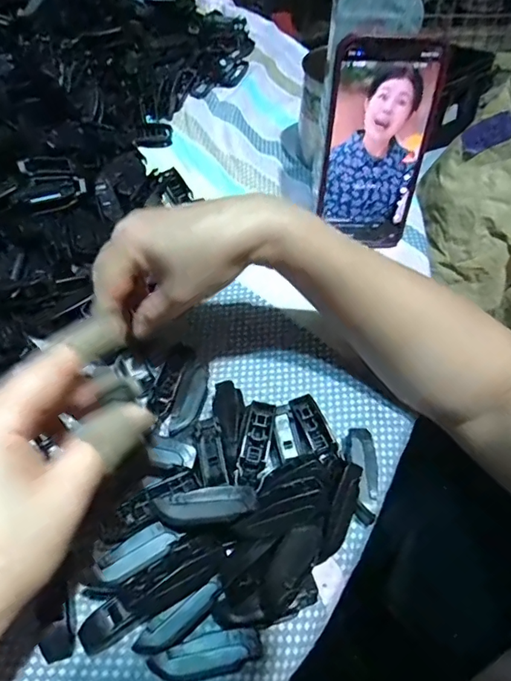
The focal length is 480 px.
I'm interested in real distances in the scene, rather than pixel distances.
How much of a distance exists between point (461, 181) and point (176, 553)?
0.984 m

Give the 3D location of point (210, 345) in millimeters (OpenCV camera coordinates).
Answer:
(-33, 4, 359)

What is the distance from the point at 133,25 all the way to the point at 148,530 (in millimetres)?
559

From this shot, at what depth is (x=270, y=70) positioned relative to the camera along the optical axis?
0.610 m

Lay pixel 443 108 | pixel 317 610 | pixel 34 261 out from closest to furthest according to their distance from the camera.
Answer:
1. pixel 317 610
2. pixel 34 261
3. pixel 443 108

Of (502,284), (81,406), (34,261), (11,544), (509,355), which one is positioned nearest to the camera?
(11,544)

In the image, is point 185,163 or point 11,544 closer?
point 11,544

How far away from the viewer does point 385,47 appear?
32.1 centimetres

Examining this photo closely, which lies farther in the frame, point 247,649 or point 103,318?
point 103,318

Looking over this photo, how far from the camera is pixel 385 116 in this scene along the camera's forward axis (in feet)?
1.146

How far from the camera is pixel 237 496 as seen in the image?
253 millimetres

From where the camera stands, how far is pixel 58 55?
1.558 feet

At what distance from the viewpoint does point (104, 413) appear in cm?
21.4

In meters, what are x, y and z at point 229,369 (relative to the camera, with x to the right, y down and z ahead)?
(-0.019, 0.021, 0.351)

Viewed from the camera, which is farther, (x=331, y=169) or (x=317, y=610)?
(x=331, y=169)

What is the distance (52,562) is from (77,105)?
452 mm

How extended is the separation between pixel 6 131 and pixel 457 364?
0.422 m

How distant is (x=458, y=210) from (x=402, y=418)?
82.3cm

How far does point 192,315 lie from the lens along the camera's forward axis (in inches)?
14.78

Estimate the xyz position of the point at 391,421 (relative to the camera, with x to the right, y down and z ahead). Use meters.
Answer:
(0.092, 0.055, 0.328)

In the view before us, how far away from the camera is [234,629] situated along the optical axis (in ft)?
0.802

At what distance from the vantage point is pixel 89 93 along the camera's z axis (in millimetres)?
497

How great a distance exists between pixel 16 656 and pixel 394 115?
40.4 cm
